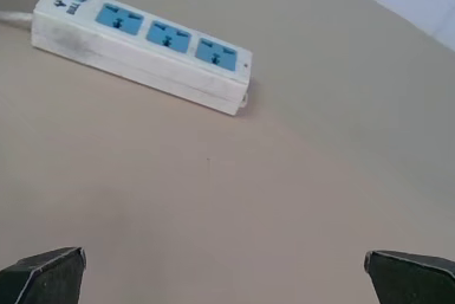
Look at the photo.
(1) Give me a length estimate for the power strip. Tell me briefly.
Solution: Around 16.2 cm long.
(2) The power strip width? Tell me briefly.
Solution: 5.4 cm or so.
(3) The power strip is how far from the camera? Tell me briefly.
Solution: Maybe 33.5 cm.
